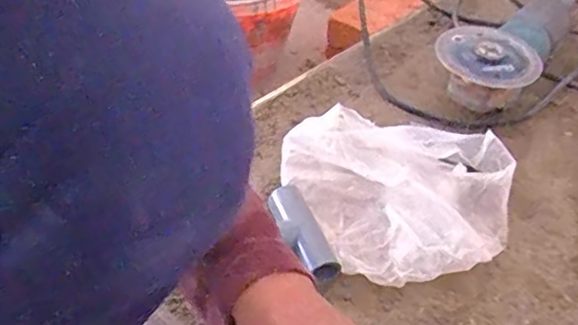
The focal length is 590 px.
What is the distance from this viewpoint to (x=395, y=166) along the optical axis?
473 mm

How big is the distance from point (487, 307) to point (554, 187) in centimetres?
17.3

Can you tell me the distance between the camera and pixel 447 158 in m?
0.511

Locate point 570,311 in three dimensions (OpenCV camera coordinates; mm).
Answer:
(212, 112, 446)

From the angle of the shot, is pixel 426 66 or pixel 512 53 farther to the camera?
pixel 426 66

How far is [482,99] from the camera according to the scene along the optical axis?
22.61 inches

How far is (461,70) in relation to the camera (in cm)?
54.3

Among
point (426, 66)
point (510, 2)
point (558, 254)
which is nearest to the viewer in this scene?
point (558, 254)

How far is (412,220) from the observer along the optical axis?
47.0 cm

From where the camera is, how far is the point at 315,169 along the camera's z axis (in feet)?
1.684

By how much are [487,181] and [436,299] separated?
0.379 ft

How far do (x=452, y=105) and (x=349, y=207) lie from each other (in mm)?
209

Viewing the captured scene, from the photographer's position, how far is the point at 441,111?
0.629 metres

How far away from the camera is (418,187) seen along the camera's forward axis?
1.543 ft

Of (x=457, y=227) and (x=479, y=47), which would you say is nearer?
(x=457, y=227)

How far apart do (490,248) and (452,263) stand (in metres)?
0.040

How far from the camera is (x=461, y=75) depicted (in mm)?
547

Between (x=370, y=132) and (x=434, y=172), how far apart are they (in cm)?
6.5

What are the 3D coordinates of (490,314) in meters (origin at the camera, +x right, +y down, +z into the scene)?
(0.150, 0.113, 0.442)

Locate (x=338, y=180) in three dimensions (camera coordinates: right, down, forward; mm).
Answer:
(42, 15, 503)

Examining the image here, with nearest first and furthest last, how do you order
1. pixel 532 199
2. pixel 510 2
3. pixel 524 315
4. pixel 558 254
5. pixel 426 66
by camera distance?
1. pixel 524 315
2. pixel 558 254
3. pixel 532 199
4. pixel 426 66
5. pixel 510 2

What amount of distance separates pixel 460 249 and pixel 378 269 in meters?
0.063

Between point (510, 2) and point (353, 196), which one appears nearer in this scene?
point (353, 196)
